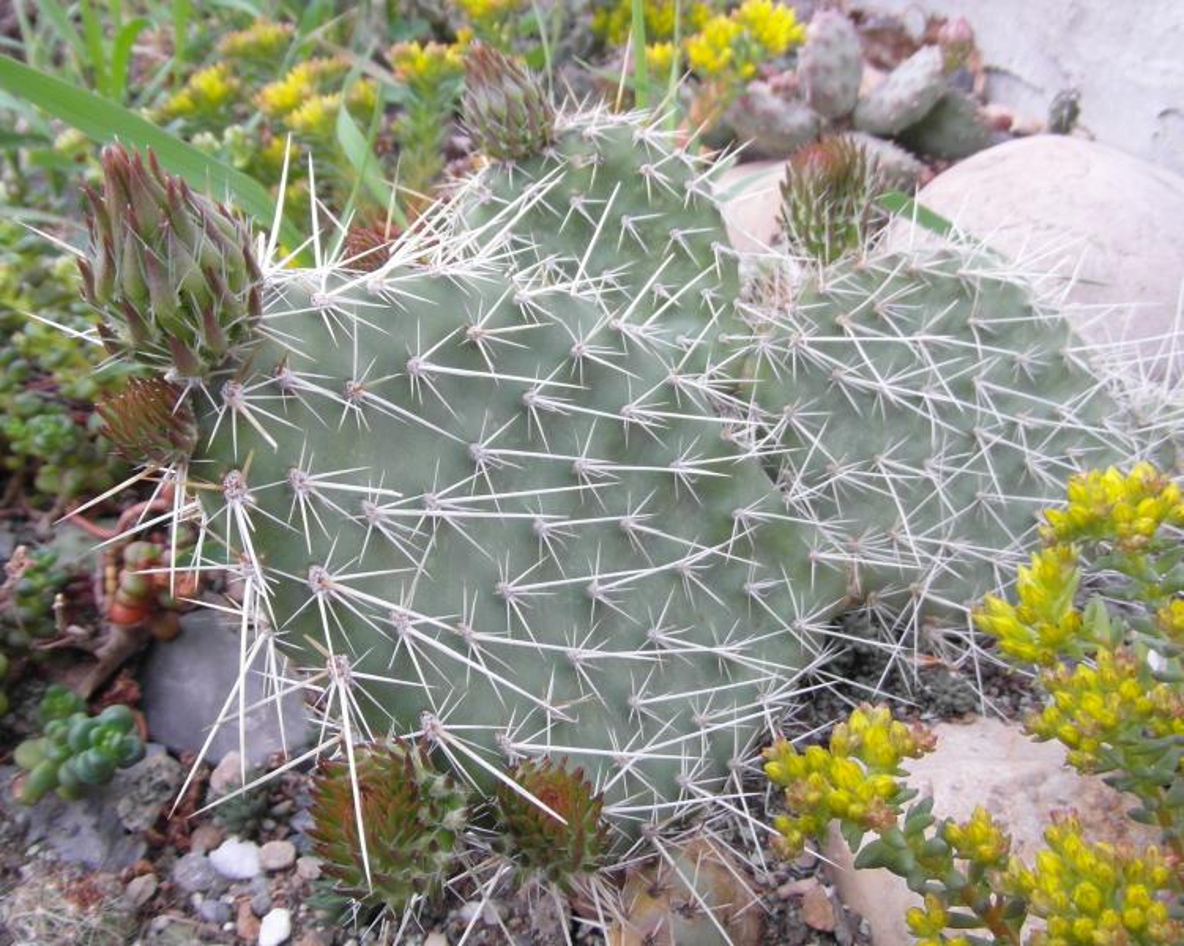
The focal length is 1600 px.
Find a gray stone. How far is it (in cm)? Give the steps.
Position in the image: (103, 815)
Endpoints: (29, 841), (178, 767)
Size in pixels = √((178 − 29)² + (841 − 767)²) = 166 px
Actual size ≈ 3.2 cm
Depth = focal length × actual size ÷ size in pixels = 1600 × 3.2 ÷ 166 = 30.8 cm
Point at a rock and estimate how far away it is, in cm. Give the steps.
Position in the image: (204, 694)
Endpoints: (152, 650), (294, 749)
Size in pixels = √((294 − 152)² + (749 − 650)²) = 173 px
Actual size ≈ 3.6 cm
Depth = focal length × actual size ÷ size in pixels = 1600 × 3.6 ÷ 173 = 33.3 cm
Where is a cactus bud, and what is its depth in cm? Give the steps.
Position in the image: (167, 268)
Endpoints: (106, 147), (215, 368)
Size in pixels = √((215 − 106)² + (368 − 147)²) = 246 px
Actual size ≈ 3.5 cm
Depth = focal length × actual size ÷ size in pixels = 1600 × 3.5 ÷ 246 = 22.8 cm
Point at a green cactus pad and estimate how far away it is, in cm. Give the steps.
Position in the image: (522, 487)
Endpoints: (415, 235), (661, 809)
Size in pixels = √((661 − 415)² + (809 − 235)²) = 624 px
Actual size ≈ 10.3 cm
Depth = focal length × actual size ÷ size in pixels = 1600 × 10.3 ÷ 624 = 26.4 cm
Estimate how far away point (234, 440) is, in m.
0.234
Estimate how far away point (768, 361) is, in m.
0.304
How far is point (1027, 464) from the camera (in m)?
0.316
